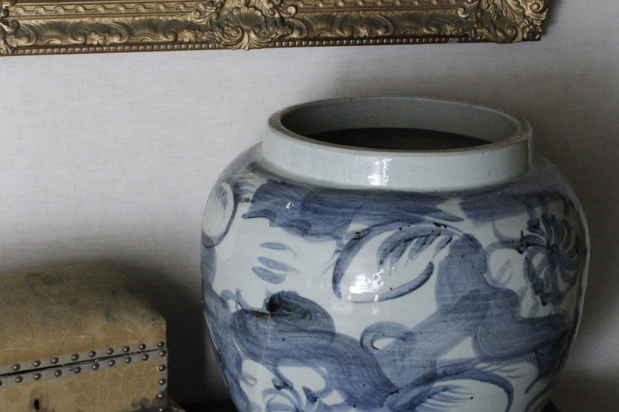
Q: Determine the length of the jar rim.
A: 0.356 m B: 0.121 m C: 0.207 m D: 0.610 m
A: C
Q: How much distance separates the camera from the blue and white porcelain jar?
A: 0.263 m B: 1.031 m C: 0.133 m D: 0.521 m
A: B
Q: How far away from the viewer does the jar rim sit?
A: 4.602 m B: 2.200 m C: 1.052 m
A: C
